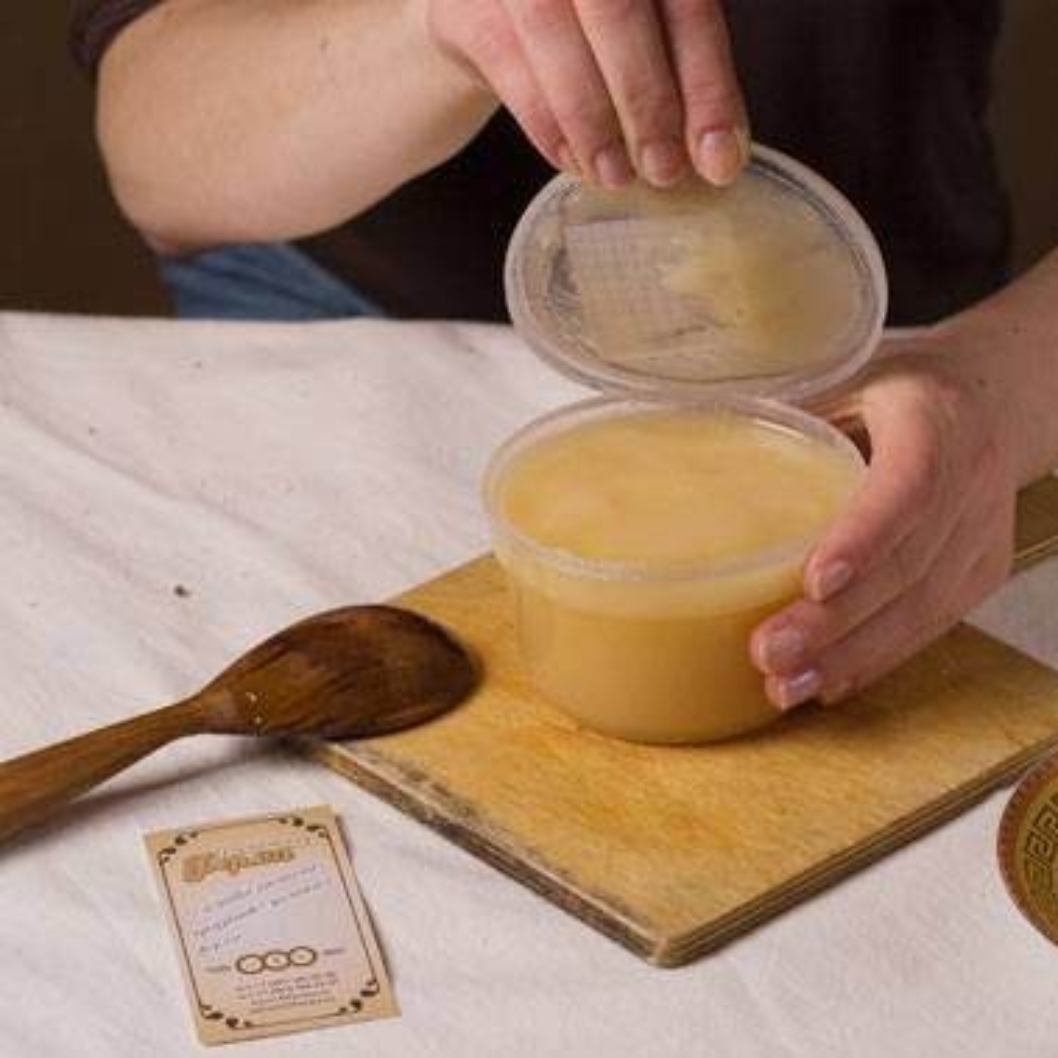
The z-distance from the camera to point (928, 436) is 1.2 meters.
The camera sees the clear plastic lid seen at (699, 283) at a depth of 1.2 meters.
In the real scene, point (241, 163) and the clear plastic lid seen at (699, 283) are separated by 0.3 meters, point to point.
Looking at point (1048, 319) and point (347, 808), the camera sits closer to point (347, 808).
